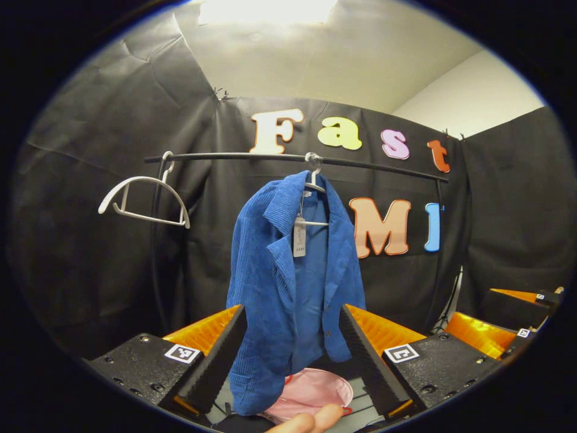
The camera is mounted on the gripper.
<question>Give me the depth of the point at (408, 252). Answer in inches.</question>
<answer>30.1 in</answer>
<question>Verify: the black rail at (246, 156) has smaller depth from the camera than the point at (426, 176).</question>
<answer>yep</answer>
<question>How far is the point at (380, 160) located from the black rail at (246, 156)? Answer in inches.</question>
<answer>28.2 in</answer>
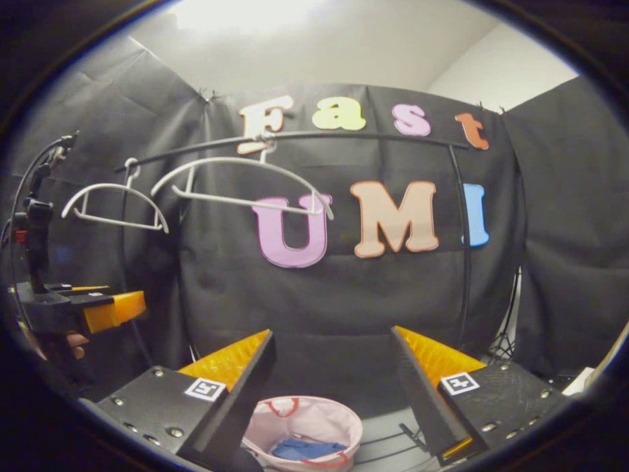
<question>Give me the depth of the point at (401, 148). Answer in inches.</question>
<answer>33.1 in</answer>
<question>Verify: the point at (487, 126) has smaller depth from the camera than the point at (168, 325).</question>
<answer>nope</answer>
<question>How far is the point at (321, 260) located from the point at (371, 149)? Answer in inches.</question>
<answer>22.2 in</answer>
